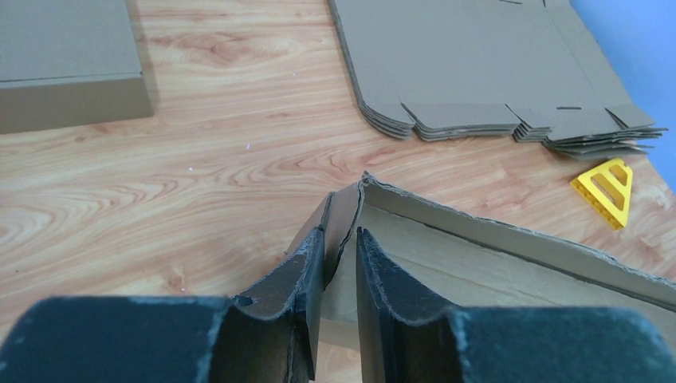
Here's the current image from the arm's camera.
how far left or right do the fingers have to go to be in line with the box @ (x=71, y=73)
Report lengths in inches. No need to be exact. left by 9 in
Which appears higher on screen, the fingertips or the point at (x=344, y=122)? the point at (x=344, y=122)
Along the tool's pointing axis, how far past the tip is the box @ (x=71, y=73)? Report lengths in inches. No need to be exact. 7 in
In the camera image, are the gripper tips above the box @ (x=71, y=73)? no
